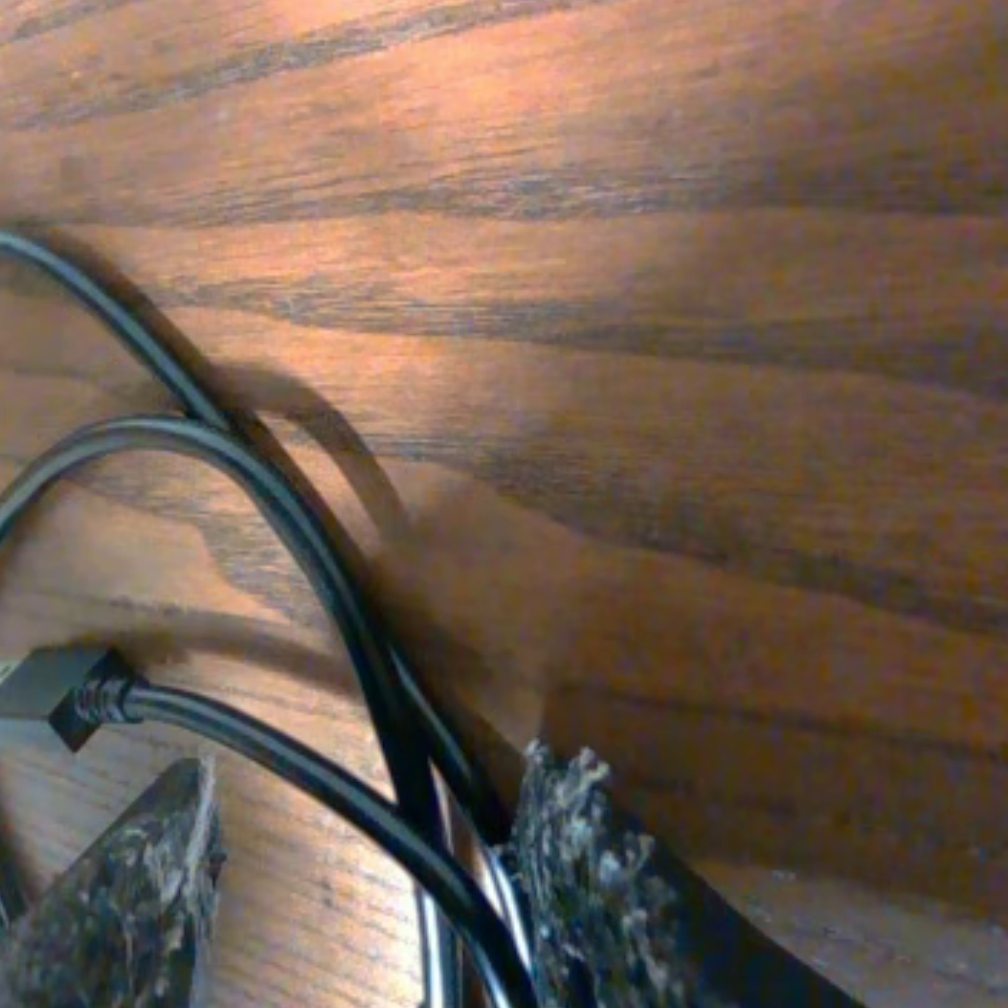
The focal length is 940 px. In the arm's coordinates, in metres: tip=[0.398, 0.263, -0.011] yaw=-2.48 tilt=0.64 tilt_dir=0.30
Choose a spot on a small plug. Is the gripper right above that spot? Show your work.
Small plug: pixel (41, 699)
Where the gripper would land: (391, 836)
Error right in the image ≈ -0.059 m
Error up in the image ≈ 0.000 m
Image right, in the arm's axes = (cos(yaw), sin(yaw)) = (cos(-2.48), sin(-2.48)) = (-0.789, -0.614)
Image up, in the arm's axes = (-sin(yaw), cos(yaw)) = (0.614, -0.789)
Move = error right * image right + error up * image up = -0.059 * (-0.789, -0.614) + 0.000 * (0.614, -0.789) = (0.047, 0.036) m
New position = tip + move = (0.398, 0.263) + (0.047, 0.036) = (0.445, 0.299) m
Distance to move = sqrt(0.047^2 + 0.036^2) = 0.059 m
Lined up (within 0.02 m)? 0.059 >= 0.02, so no
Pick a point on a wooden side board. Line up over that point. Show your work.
Wooden side board: pixel (736, 311)
Where the gripper would land: (391, 836)
Error right in the image ≈ 0.029 m
Error up in the image ≈ 0.053 m
Image right, in the arm's axes = (cos(yaw), sin(yaw)) = (cos(-2.48), sin(-2.48)) = (-0.789, -0.614)
Image up, in the arm's axes = (-sin(yaw), cos(yaw)) = (0.614, -0.789)
Move = error right * image right + error up * image up = 0.029 * (-0.789, -0.614) + 0.053 * (0.614, -0.789) = (0.010, -0.060) m
New position = tip + move = (0.398, 0.263) + (0.010, -0.060) = (0.408, 0.203) m
Distance to move = sqrt(0.010^2 + (-0.060)^2) = 0.061 m
Lined up to begin with (within 0.02 m)? 0.061 >= 0.02, so no
